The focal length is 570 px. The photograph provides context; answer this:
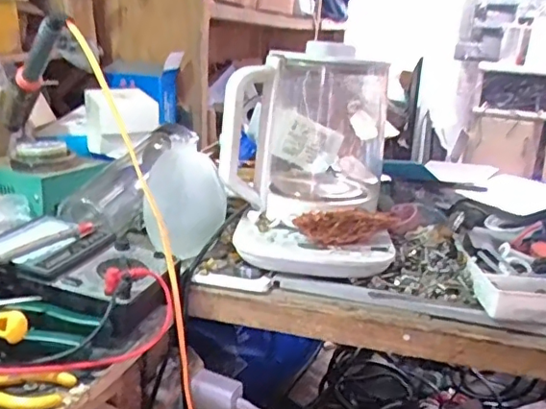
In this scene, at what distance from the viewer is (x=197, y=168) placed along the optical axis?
2.007ft

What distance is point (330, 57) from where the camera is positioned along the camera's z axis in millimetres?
574

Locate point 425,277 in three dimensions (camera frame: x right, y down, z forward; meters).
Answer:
(0.148, 0.071, 0.557)

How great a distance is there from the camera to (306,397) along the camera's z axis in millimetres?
903

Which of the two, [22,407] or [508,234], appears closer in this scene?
[22,407]

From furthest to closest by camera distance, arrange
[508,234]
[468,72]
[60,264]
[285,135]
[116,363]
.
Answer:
1. [468,72]
2. [285,135]
3. [508,234]
4. [60,264]
5. [116,363]

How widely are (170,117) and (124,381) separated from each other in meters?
0.62

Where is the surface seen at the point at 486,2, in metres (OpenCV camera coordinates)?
(0.751, -0.711, 2.019)

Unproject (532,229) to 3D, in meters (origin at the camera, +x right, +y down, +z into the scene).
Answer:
(0.270, 0.027, 0.598)

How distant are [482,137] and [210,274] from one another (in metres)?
2.07

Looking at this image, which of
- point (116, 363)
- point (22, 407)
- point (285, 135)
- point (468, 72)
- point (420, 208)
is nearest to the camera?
point (22, 407)

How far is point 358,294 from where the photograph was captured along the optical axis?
0.55 meters

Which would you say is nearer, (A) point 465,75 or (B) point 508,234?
(B) point 508,234

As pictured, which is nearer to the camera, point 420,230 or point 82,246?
point 82,246

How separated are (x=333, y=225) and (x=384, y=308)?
0.324 feet

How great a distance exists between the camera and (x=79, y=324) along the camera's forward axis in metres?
0.47

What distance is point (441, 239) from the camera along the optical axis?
59.8 cm

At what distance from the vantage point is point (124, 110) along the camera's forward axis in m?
0.81

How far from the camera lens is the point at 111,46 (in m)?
1.11

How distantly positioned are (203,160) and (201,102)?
18.99 inches

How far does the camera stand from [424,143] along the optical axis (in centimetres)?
214.9

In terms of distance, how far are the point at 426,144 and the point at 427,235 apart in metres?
1.59

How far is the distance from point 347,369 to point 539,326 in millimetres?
418
